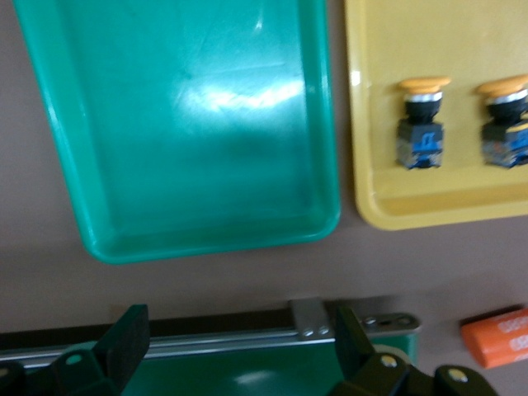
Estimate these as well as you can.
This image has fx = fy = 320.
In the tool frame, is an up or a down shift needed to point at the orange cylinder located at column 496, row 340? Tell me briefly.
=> Go down.
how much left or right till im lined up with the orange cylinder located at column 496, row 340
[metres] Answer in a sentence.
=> The lateral offset of the orange cylinder located at column 496, row 340 from the gripper fingertips is 0.258 metres to the right.
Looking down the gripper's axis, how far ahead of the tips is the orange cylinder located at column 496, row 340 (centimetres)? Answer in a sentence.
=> To be level with the orange cylinder located at column 496, row 340, the gripper must still advance 16.0 centimetres.
